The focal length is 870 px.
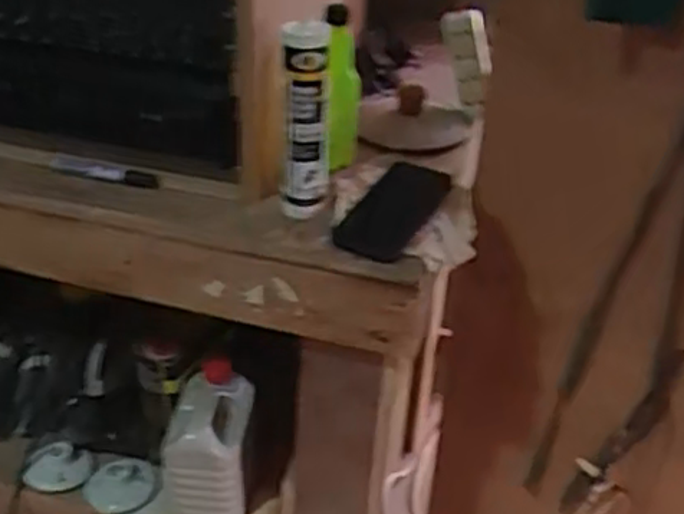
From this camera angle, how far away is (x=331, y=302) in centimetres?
94.8

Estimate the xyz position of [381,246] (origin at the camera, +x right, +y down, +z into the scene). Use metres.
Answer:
(0.041, -0.011, 0.908)

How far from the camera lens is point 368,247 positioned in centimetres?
91.1

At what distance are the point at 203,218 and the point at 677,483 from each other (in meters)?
0.639

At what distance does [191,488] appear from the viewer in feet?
3.983

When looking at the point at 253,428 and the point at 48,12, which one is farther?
the point at 253,428

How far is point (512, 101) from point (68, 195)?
52.1 cm

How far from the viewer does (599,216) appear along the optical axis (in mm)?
1003

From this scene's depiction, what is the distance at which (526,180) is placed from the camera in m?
1.040

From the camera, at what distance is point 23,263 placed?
3.499ft

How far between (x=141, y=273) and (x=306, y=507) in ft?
1.449

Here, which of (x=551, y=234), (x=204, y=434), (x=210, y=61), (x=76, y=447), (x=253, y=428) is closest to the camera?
(x=210, y=61)

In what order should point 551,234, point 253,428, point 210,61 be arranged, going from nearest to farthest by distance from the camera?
point 210,61 < point 551,234 < point 253,428

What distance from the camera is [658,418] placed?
1.017 meters

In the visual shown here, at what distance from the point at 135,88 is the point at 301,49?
9.33 inches

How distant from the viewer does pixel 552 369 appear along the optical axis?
45.17 inches

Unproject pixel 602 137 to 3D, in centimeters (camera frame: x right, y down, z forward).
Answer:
(28.4, -13.1, 95.6)

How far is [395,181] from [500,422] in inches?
19.78

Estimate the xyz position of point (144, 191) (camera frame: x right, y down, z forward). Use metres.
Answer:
(-0.227, -0.075, 0.987)

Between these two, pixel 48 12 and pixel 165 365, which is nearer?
pixel 48 12

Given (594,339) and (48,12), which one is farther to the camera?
(594,339)

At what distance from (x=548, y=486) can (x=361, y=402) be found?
298 millimetres

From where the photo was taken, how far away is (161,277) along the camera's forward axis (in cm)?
100.5
